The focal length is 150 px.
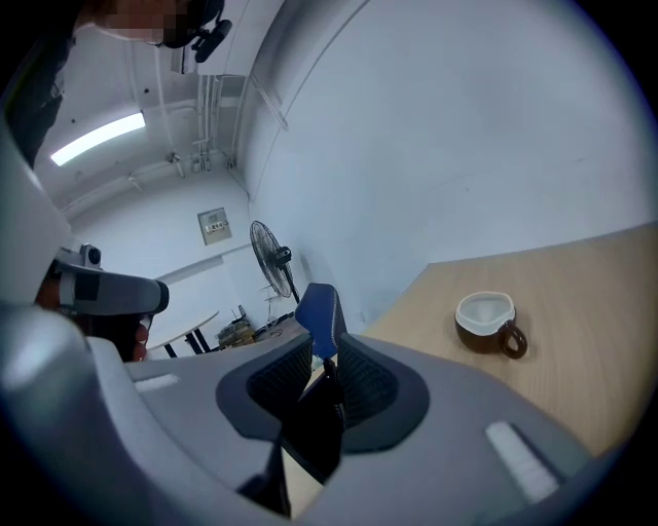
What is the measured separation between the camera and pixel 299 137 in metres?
1.027

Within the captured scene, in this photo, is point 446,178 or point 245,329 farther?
point 245,329

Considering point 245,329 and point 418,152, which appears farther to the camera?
point 245,329

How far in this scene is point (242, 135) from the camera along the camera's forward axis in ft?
6.247

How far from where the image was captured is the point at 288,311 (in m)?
2.829

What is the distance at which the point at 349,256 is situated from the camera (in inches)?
41.55

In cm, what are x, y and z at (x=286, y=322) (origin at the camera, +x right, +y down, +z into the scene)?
(-65.7, 109.2, 253.7)

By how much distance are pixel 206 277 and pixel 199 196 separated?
1.437m

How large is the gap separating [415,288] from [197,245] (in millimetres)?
2977

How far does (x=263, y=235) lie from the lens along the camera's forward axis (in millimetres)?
1504

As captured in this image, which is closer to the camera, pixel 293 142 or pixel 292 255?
pixel 293 142

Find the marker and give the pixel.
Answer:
(334, 385)

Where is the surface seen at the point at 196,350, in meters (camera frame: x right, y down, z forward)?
(-1.331, 0.963, 1.212)

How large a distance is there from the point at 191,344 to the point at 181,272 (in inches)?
57.28

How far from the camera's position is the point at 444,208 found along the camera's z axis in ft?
1.658

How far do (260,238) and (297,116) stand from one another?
3.771 feet

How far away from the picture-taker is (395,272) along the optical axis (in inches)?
31.47

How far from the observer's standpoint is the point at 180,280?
2005 mm
